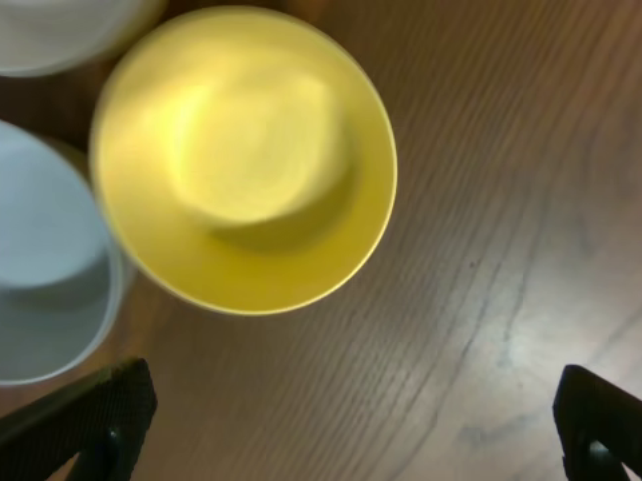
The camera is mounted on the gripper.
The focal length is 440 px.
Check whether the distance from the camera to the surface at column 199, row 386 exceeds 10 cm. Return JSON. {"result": true}
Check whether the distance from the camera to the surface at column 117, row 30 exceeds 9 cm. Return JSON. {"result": true}
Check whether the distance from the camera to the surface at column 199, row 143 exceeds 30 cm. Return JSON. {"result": false}
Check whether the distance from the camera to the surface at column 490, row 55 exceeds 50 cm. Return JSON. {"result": false}
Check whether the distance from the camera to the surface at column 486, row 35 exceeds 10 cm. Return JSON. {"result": true}
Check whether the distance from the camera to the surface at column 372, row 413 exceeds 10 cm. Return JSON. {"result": true}
